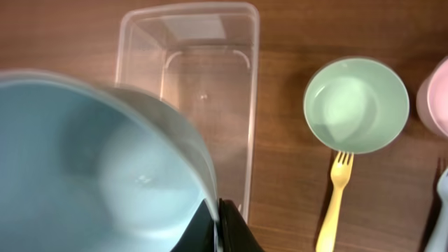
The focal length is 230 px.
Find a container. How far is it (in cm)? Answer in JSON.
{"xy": [187, 60], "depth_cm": 38.2}
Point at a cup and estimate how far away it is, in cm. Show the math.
Pixel: (357, 99)
Endpoints: (356, 57), (356, 152)
Apparent span = 152 - 57 = 95 px
Physical span ≈ 12.4 cm
Depth = focal length · physical span / apparent span = 230 · 12.4 / 95 = 30.0 cm
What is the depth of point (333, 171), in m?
0.323
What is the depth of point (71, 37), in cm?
43.6
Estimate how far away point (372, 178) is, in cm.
31.5
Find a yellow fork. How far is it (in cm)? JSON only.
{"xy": [341, 168], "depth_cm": 32.2}
